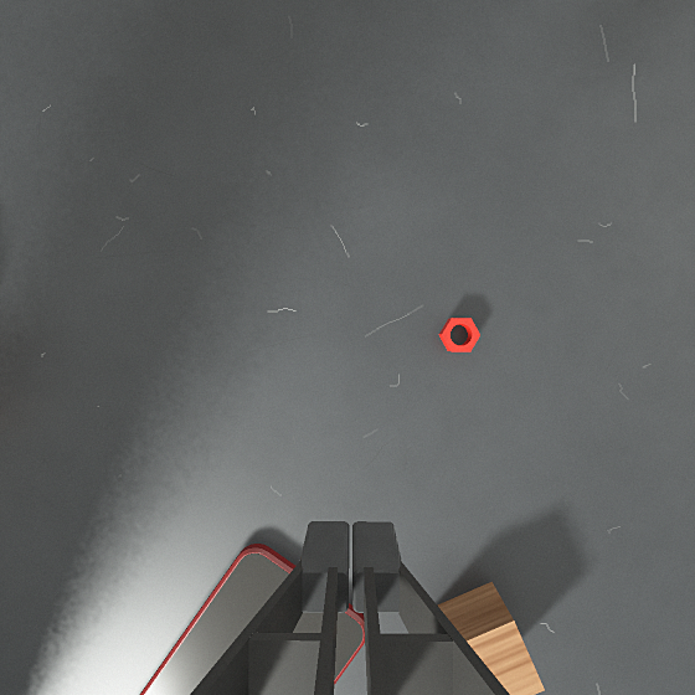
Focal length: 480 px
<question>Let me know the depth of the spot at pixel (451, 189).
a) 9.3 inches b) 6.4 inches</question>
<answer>a)</answer>
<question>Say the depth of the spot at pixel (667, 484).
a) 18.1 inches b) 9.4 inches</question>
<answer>b)</answer>
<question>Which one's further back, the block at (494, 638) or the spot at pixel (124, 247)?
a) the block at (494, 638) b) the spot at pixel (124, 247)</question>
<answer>b)</answer>
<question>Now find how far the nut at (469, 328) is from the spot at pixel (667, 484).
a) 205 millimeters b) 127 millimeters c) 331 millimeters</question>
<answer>b)</answer>
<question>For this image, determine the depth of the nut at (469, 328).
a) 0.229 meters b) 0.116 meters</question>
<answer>a)</answer>
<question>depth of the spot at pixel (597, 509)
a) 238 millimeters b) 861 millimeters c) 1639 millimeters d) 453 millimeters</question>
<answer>a)</answer>
